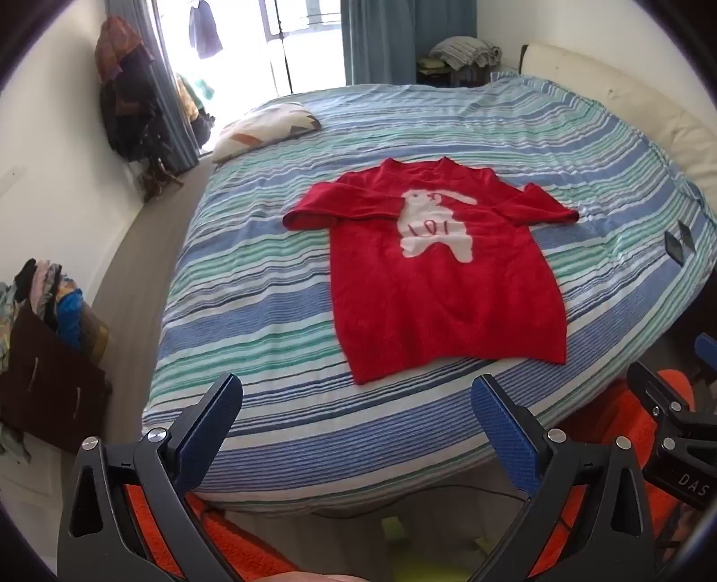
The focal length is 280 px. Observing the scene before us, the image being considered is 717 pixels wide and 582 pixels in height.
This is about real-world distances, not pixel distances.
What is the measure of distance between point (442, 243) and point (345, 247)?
0.149 metres

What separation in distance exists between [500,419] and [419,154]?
684 millimetres

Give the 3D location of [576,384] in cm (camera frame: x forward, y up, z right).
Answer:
(24.7, -10.9, 27.5)

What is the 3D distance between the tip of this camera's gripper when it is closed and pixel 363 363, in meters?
0.170

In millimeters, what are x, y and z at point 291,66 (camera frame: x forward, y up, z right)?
(1842, 2132, -589)

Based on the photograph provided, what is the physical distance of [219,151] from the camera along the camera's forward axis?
0.765 metres

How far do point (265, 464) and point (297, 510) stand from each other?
0.214 feet

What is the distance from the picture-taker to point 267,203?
1.767 feet

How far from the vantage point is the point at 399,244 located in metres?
0.410

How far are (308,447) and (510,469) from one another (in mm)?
224

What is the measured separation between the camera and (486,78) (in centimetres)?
158.4

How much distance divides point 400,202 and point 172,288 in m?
0.459

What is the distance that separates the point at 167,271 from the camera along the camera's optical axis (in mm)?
1170

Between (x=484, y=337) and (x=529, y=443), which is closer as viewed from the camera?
(x=529, y=443)

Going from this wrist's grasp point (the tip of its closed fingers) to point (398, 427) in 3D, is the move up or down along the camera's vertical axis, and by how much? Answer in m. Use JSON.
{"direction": "down", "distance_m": 0.096}

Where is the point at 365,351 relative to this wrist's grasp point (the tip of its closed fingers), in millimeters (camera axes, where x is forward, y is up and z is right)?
(173, -26, 12)

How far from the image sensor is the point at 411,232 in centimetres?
42.6

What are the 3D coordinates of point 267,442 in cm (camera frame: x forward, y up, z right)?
(24.9, -15.2, -9.1)

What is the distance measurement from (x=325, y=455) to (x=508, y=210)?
48.4cm

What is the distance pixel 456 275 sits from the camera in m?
0.350

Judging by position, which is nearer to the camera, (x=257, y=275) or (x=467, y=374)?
(x=467, y=374)

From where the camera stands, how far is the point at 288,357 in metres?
0.314

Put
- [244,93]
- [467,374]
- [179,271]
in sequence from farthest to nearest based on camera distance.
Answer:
[244,93] > [179,271] > [467,374]

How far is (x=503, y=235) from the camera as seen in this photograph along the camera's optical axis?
395 millimetres

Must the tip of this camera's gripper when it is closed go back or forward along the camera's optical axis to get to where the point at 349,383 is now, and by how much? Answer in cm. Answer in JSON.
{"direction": "forward", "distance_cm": 15.7}

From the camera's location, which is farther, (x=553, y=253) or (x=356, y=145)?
(x=356, y=145)

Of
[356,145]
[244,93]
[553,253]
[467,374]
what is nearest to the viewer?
[467,374]
